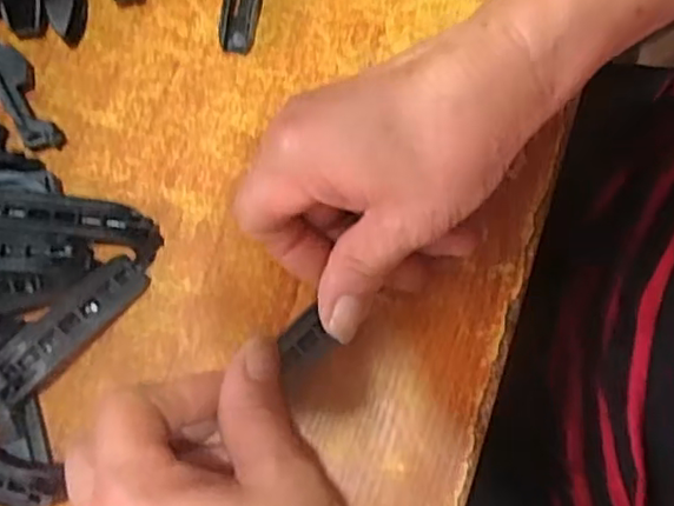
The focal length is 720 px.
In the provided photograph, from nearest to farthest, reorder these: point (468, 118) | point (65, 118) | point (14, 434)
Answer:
point (468, 118) → point (14, 434) → point (65, 118)

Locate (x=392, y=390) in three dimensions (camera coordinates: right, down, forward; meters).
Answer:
(0.022, 0.055, 0.297)

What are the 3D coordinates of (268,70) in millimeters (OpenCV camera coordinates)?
(-31, -83, 322)

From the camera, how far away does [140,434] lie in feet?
0.781

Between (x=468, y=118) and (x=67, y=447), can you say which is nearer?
(x=468, y=118)

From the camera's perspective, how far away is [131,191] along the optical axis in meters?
0.312

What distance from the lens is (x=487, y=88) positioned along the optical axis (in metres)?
0.229

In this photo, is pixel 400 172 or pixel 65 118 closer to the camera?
pixel 400 172

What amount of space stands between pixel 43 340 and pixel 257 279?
0.285 feet

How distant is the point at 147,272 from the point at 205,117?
0.238ft

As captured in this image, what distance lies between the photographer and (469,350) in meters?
0.301

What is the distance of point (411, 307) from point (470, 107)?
0.102 metres

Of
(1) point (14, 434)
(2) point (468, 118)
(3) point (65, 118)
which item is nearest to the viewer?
(2) point (468, 118)

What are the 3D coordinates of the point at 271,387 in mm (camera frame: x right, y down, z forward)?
(-24, 48, 264)

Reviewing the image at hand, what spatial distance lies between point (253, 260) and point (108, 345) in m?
0.069

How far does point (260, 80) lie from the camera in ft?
1.054

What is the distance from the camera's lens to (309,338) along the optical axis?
28.4 centimetres

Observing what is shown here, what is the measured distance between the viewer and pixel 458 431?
11.65 inches

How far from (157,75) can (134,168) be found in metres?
0.044

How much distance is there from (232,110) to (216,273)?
7.3cm

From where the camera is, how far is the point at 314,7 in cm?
32.5

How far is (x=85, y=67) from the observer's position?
32.1 cm
